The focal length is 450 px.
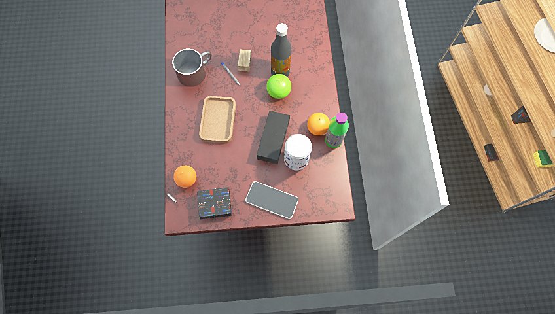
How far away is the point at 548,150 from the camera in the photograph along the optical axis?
1591 millimetres

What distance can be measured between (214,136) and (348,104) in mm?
957

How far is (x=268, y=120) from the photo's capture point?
1337 mm

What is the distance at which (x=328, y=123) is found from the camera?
132.1 centimetres

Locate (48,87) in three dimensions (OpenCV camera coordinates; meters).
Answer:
(-1.094, -0.329, 2.137)

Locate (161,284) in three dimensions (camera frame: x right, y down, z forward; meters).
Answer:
(-0.475, 0.523, 1.841)

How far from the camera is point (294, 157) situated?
1224 mm

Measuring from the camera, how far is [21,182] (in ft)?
6.488

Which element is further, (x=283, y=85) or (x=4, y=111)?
(x=4, y=111)

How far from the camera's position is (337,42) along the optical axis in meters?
2.246

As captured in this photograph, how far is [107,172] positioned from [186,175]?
0.901 meters

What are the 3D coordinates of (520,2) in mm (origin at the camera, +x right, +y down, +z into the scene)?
(883, -562, 1628)

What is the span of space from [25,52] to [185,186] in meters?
1.481

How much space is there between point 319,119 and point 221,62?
381mm

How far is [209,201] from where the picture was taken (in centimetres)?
125.8

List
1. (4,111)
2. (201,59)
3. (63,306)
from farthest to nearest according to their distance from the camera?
(4,111)
(63,306)
(201,59)

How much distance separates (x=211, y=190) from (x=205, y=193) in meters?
0.019

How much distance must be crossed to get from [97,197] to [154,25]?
910 millimetres

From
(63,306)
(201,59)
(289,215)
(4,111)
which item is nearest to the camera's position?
(289,215)

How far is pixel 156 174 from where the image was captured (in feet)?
6.562

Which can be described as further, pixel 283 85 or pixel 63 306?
pixel 63 306

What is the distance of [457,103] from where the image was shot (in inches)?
83.71
